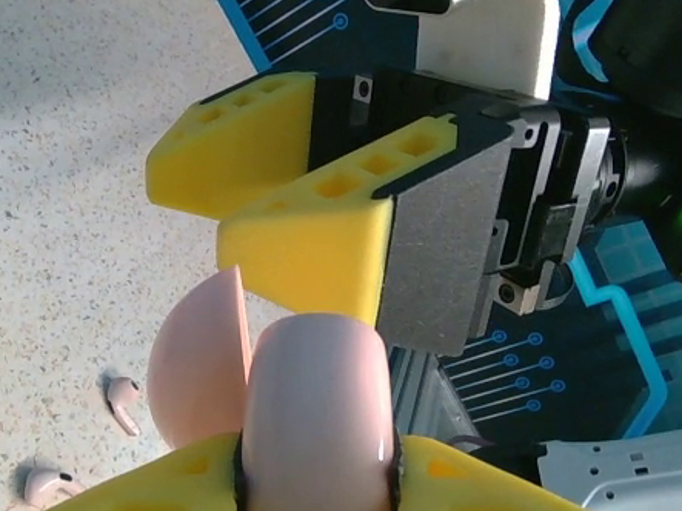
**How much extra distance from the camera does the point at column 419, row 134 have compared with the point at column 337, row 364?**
6.7 centimeters.

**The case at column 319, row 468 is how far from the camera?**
7.3 centimeters or so.

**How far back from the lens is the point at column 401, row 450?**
About 8.3 centimeters.

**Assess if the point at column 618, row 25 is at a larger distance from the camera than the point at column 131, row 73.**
no

